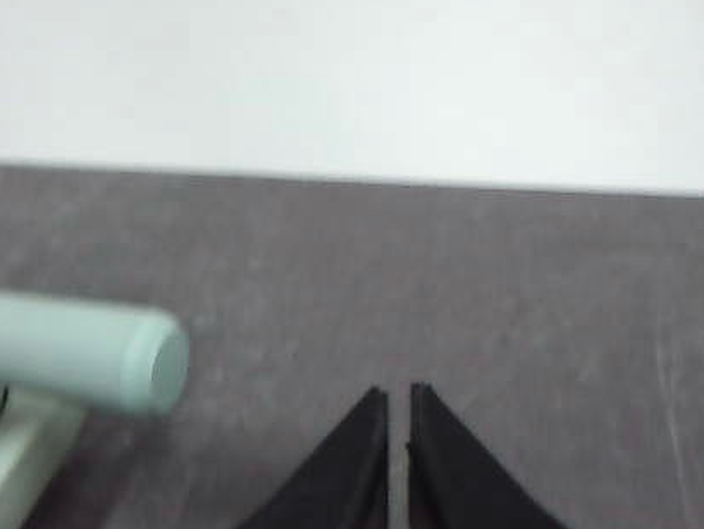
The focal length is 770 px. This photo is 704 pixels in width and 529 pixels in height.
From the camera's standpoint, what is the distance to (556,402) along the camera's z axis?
423 mm

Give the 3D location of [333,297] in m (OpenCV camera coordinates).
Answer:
(-0.013, 0.022, 0.529)

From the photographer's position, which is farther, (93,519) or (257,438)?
(257,438)

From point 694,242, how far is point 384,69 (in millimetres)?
310

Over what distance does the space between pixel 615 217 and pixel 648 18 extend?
0.587 ft

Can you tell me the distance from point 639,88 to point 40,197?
0.54m

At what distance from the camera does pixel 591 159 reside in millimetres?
726

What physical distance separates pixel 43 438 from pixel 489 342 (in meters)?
0.27

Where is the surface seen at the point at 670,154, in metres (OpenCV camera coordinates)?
(0.302, -0.105, 0.719)

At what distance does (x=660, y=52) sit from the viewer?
67.8 cm

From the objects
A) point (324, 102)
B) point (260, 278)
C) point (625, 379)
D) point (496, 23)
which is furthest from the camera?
point (324, 102)

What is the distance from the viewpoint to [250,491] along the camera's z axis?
358 millimetres

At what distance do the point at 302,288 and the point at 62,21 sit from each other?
1.203 feet

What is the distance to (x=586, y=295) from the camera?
1.772 ft

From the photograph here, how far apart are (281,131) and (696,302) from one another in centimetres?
40.0

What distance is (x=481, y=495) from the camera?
87 mm

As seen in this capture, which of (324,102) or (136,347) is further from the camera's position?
(324,102)

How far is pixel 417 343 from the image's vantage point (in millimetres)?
476

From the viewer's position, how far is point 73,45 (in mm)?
716

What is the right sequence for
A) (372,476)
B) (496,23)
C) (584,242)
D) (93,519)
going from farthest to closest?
(496,23), (584,242), (93,519), (372,476)

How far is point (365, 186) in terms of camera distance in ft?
2.41

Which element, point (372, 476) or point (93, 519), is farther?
point (93, 519)

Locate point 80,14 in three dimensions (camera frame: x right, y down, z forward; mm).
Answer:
(-243, -224, 703)
